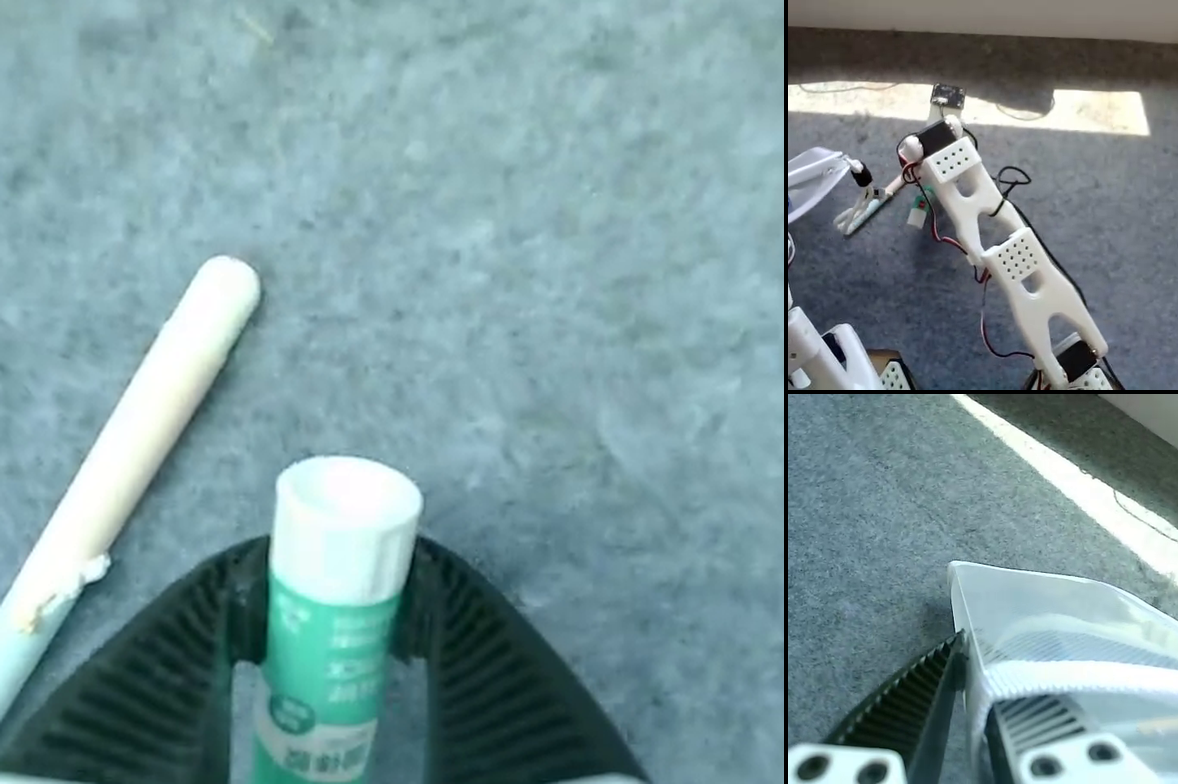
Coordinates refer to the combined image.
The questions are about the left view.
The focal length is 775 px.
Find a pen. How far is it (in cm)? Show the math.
Pixel: (128, 491)
Opposite edges: (50, 518), (107, 551)
Size in the image = √((107 - 50)² + (551 - 518)²) = 66 px
Physical size ≈ 1.2 cm
Distance from the camera = focal length × physical size / size in the image = 775 × 1.2 / 66 = 14.1 cm
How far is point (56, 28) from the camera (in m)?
0.135
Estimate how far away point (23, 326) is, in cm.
14.9
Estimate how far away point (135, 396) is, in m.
0.139
